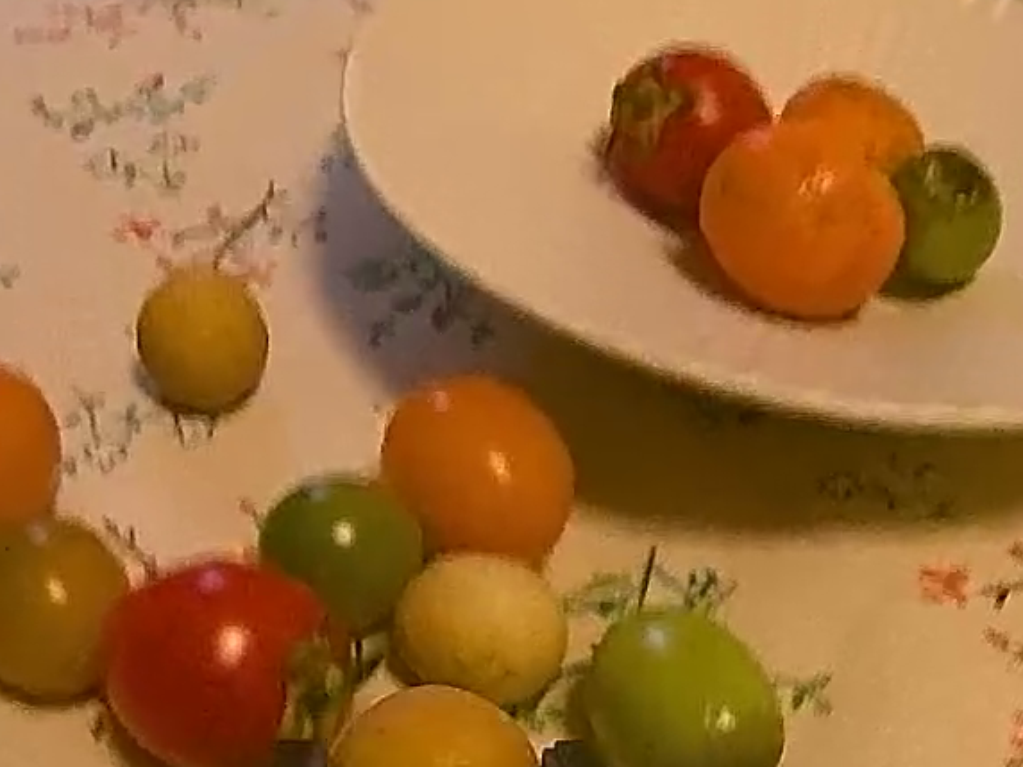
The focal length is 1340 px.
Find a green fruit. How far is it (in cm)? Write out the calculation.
Location: (347, 537)
Edge pixels: (288, 494), (403, 590)
Apparent span = √((403 − 288)² + (590 − 494)²) = 150 px
True span ≈ 2.5 cm
Depth = focal length × true span / apparent span = 1340 × 2.5 / 150 = 22.3 cm
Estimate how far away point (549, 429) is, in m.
0.23
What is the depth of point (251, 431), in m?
0.26
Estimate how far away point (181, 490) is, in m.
0.25
